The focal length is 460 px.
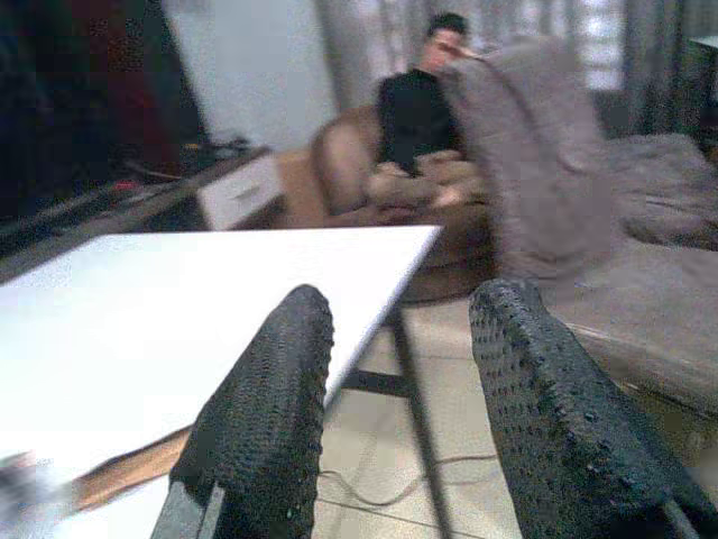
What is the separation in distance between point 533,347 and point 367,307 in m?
0.36

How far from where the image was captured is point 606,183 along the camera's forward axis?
3.016ft

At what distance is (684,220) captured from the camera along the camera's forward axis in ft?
3.24

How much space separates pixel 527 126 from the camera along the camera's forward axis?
2.696 ft

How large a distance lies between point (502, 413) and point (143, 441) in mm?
313

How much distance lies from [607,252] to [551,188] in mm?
198

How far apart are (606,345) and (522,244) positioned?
21.3 centimetres

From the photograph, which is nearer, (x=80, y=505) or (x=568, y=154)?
(x=80, y=505)

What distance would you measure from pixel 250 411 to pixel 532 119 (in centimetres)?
88.3

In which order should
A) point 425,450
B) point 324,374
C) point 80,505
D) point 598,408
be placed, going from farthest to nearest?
point 425,450 → point 80,505 → point 324,374 → point 598,408

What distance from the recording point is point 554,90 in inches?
33.93

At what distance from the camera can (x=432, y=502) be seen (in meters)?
0.77

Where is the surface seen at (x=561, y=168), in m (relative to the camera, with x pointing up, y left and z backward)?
(0.188, -0.378, -0.859)

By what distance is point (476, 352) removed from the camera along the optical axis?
99 mm

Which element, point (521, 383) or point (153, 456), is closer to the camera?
point (521, 383)

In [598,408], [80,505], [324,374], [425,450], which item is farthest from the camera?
[425,450]

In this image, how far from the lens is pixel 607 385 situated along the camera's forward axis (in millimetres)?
65

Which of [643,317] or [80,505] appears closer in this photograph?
[80,505]

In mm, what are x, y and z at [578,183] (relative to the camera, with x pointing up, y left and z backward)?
(164, -419, -878)

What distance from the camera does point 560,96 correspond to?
34.21 inches

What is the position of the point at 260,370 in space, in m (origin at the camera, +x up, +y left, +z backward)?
(-0.015, 0.015, -0.069)

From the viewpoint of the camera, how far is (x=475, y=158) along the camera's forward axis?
797 millimetres

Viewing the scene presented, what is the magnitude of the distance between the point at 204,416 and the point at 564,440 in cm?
5.0
